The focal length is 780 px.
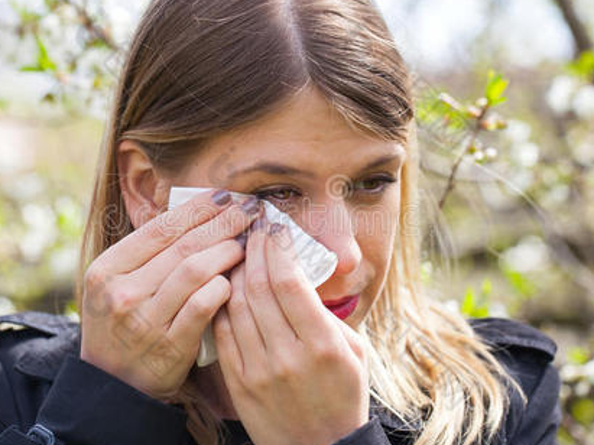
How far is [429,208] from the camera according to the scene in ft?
7.50

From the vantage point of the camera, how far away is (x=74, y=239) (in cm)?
311

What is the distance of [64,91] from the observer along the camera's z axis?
2273 mm

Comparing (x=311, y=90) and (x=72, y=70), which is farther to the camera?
(x=72, y=70)

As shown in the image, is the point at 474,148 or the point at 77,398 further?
the point at 474,148

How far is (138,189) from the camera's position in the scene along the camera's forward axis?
5.96ft

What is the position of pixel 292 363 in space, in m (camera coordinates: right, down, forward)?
(-0.01, 0.27, 1.49)

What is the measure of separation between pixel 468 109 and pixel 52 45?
122cm

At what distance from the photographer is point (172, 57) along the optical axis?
1693 mm

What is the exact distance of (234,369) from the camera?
4.97 ft

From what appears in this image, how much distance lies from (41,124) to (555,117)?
8.06 feet

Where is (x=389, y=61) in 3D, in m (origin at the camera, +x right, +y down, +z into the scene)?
(0.21, -0.36, 1.75)

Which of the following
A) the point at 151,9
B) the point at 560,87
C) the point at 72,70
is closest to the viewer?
the point at 151,9

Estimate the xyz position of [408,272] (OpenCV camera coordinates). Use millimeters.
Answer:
(299, 134, 2123)

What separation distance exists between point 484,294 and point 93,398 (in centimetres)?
128

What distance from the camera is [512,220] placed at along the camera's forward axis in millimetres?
5457

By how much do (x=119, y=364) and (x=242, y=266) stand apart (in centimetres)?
32

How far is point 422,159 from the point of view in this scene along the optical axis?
8.06 feet

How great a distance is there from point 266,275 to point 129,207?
490 millimetres

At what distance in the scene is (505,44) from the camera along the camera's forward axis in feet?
13.8

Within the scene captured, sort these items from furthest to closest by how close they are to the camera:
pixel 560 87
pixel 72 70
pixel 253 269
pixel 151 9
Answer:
1. pixel 560 87
2. pixel 72 70
3. pixel 151 9
4. pixel 253 269

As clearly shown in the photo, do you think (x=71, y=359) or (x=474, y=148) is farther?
(x=474, y=148)

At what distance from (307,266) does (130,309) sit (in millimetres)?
354
